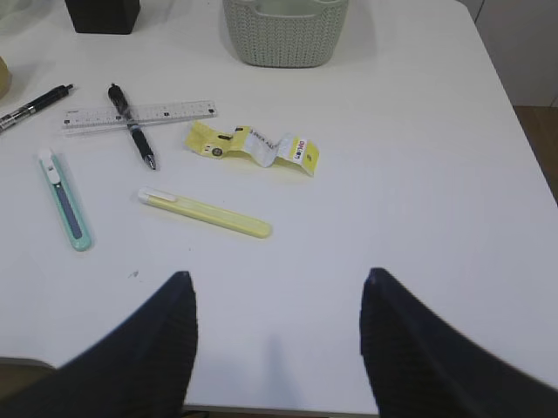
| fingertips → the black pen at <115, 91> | 17.2 in |
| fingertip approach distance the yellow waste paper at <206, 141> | 13.4 in |
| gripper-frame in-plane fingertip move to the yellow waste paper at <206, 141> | 2.7 in to the left and 2.6 in down |
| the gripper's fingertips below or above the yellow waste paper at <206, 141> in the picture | below |
